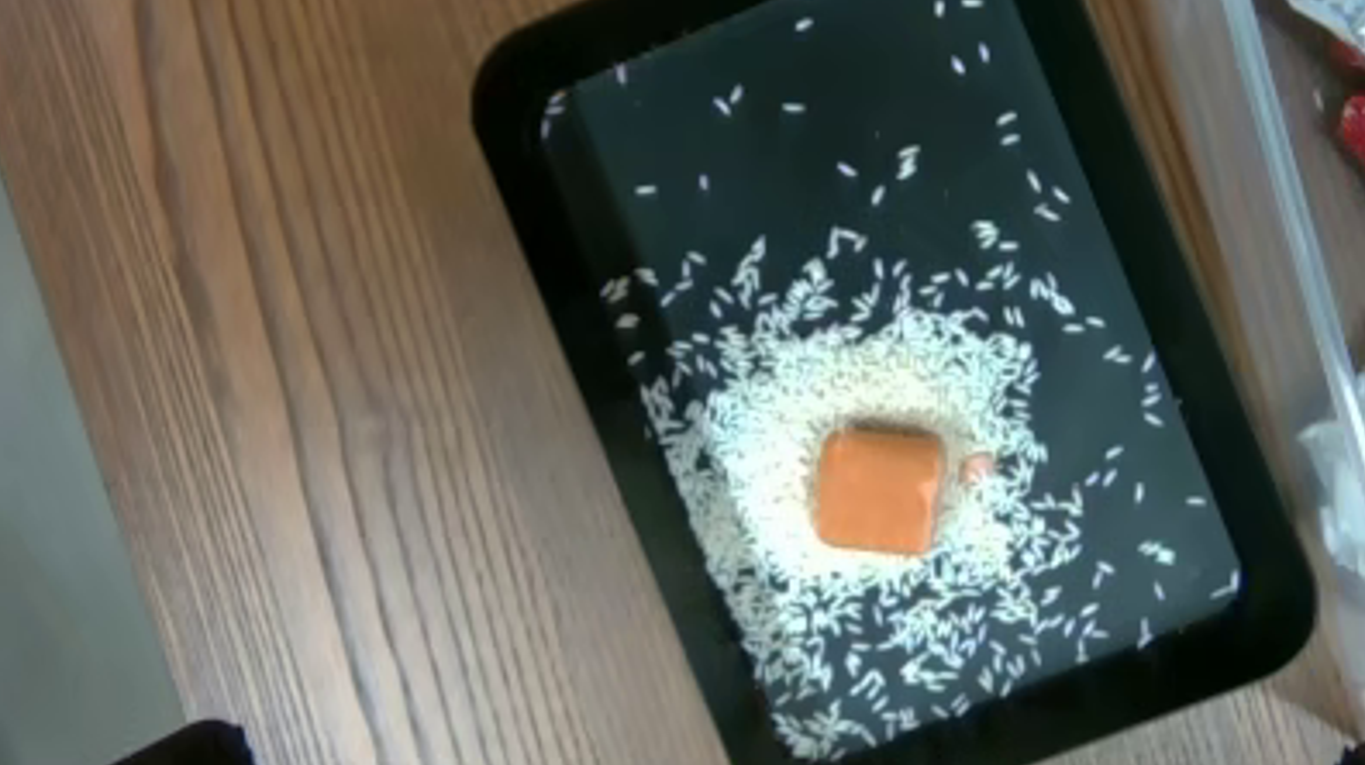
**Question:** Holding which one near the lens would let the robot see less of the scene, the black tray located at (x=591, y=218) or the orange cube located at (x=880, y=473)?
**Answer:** The black tray.

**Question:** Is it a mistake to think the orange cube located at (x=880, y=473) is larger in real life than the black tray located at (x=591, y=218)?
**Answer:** Yes.

